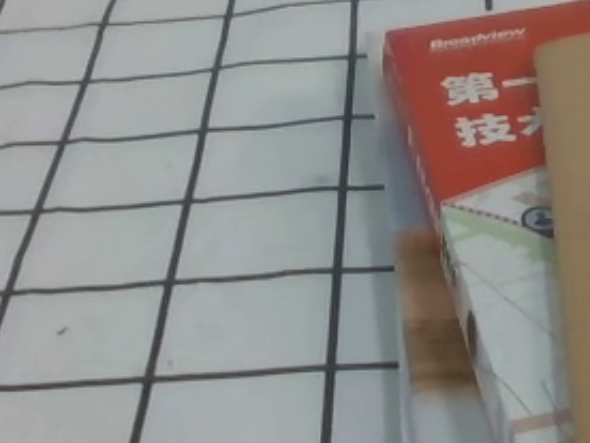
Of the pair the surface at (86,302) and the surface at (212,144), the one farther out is the surface at (212,144).
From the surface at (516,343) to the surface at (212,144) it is 16.4 cm.
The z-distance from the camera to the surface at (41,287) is 37.4 cm.
